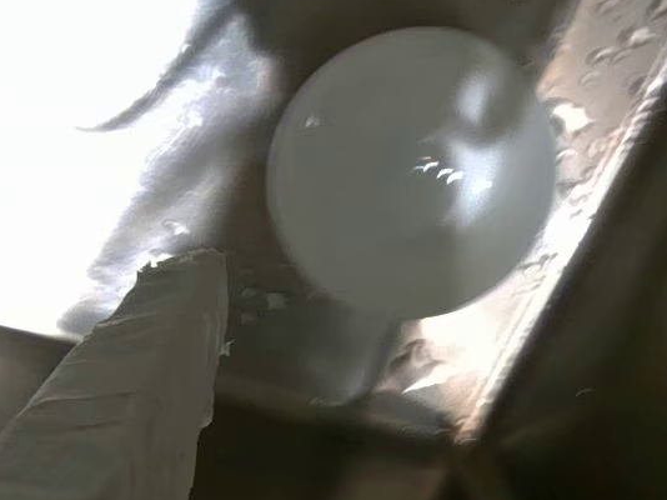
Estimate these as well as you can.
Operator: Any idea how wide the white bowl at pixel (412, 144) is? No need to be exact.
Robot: ~0.13 metres.
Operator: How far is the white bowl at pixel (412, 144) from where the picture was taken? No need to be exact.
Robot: ~0.36 metres.
